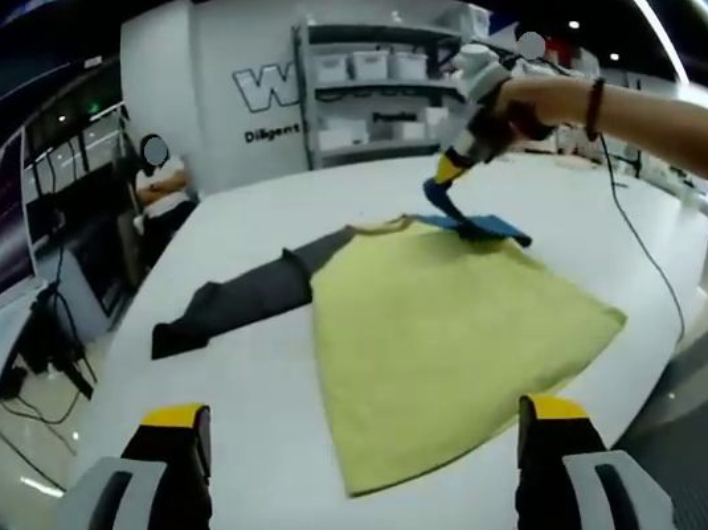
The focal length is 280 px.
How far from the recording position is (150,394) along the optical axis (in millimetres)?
227

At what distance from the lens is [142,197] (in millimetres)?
1577

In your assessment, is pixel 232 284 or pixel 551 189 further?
pixel 551 189

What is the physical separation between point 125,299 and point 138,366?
215.6 centimetres

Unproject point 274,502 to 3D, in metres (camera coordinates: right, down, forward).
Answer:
(-0.059, 0.171, 0.142)

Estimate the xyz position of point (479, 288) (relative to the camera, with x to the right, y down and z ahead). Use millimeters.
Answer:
(160, 29, 331)

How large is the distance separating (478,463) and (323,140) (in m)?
2.209

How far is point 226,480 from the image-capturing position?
15.6 centimetres

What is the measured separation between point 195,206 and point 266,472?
2051 mm

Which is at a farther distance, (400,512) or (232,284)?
(232,284)

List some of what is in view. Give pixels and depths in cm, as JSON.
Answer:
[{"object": "yellow garment", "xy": [446, 335], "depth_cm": 27.2}, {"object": "white table", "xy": [261, 395], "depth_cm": 23.3}]

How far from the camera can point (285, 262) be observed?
0.442 m

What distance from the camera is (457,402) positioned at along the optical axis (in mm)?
201

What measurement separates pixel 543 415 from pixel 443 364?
17.2 centimetres

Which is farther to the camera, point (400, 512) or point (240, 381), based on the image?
point (240, 381)

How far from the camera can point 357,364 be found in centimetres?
25.5

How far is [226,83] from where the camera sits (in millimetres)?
2020

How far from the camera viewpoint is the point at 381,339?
10.99 inches
